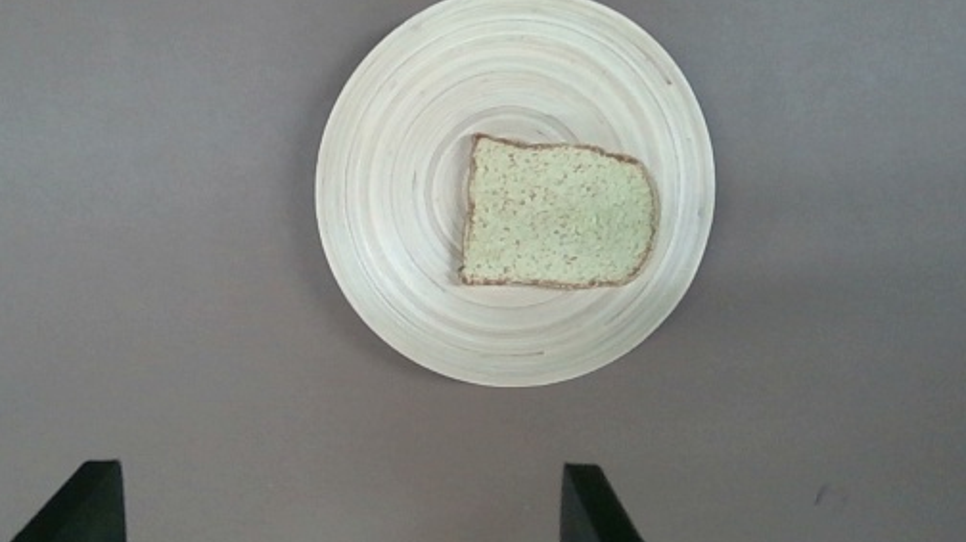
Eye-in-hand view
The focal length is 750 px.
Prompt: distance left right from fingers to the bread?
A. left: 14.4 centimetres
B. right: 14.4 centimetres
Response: B.

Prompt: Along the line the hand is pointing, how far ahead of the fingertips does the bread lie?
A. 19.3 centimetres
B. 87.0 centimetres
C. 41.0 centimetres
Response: C.

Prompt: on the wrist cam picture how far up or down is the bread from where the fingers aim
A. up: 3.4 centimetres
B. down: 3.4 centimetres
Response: A.

